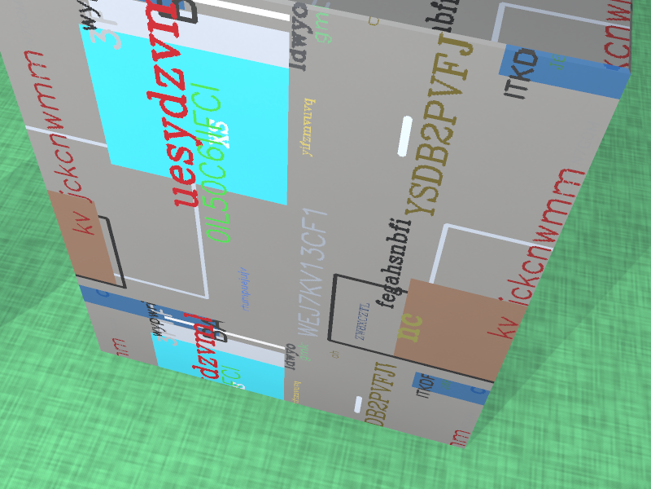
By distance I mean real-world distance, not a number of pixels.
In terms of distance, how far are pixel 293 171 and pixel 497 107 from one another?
63 millimetres

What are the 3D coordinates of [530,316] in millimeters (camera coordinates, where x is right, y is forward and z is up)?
(96, 363, -34)

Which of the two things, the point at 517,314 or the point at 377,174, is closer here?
the point at 377,174

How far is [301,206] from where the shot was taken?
0.23 m

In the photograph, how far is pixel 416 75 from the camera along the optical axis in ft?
0.61

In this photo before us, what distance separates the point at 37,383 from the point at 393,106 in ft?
0.71

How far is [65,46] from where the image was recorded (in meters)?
0.21

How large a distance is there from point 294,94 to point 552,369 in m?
0.21

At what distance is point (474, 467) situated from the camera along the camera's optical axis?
0.32 metres

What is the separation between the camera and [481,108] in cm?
18.7

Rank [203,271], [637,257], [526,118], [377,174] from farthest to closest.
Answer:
[637,257], [203,271], [377,174], [526,118]

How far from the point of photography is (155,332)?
31.4 centimetres

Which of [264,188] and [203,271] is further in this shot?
[203,271]

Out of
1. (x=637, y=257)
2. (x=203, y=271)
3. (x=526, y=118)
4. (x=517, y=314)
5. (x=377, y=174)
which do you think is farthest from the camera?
(x=637, y=257)

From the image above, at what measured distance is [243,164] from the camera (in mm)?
224

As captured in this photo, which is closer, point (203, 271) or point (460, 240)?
point (460, 240)

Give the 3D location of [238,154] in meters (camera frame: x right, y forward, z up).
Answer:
(-0.025, 0.222, 0.026)

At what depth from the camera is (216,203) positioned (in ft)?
0.79

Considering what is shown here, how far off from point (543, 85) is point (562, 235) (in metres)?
0.23

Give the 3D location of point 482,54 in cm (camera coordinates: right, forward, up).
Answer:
(3.6, 17.5, 4.3)

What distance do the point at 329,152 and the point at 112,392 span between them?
0.565ft

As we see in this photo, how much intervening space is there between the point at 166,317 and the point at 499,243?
0.464 ft

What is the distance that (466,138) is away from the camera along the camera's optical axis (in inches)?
7.69
